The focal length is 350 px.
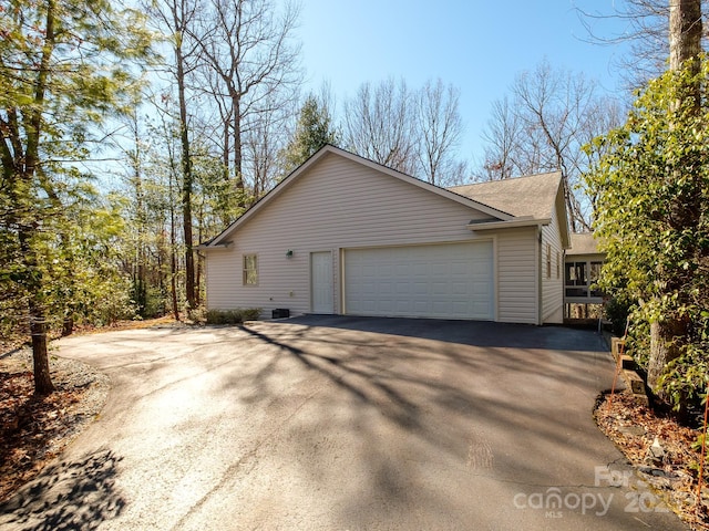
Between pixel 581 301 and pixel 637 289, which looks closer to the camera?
pixel 637 289

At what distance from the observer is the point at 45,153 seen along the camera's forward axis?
15.2 ft

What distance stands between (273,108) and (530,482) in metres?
22.5

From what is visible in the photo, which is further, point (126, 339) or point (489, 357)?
point (126, 339)

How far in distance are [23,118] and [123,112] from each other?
1.24m

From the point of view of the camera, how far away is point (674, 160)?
130 inches

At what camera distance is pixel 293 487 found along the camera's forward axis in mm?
2652

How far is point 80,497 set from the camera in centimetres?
274

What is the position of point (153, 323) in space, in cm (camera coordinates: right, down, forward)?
(-802, 232, 1411)

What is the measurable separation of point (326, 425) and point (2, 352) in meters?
7.31

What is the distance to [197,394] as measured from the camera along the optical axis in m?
4.64

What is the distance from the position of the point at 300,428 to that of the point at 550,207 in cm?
851

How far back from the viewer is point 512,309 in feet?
29.8

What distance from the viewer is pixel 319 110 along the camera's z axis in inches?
818

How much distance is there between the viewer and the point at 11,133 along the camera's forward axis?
4406 mm

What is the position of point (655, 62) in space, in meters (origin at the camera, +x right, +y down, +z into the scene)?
(5.44, -3.68, 6.40)

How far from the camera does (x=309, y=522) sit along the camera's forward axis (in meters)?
2.27

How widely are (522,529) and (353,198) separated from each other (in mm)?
10082

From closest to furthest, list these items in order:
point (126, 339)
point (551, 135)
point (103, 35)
point (103, 35), point (126, 339), point (551, 135)

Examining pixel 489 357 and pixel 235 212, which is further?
pixel 235 212

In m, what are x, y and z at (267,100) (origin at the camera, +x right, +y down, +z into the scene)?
(-5.19, -9.88, 21.11)

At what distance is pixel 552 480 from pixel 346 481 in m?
1.52

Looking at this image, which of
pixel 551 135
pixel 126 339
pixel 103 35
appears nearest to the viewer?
pixel 103 35
